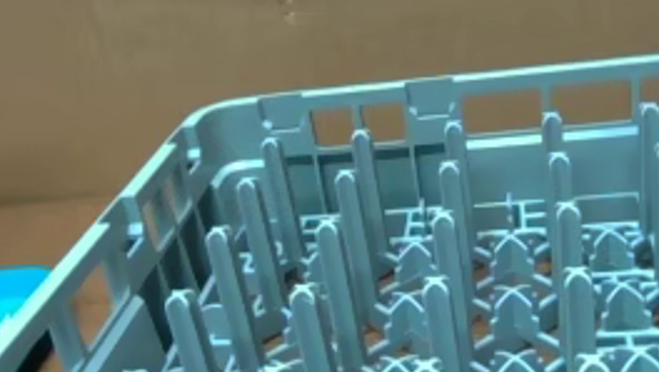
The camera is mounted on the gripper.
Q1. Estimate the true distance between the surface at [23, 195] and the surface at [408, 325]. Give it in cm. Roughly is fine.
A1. 42 centimetres

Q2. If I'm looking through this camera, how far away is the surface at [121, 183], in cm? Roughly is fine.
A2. 68 centimetres

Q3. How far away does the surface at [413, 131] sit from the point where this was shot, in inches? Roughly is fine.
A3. 19 inches

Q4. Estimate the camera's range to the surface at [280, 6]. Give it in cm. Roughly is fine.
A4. 59 centimetres

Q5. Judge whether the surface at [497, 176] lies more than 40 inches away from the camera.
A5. no

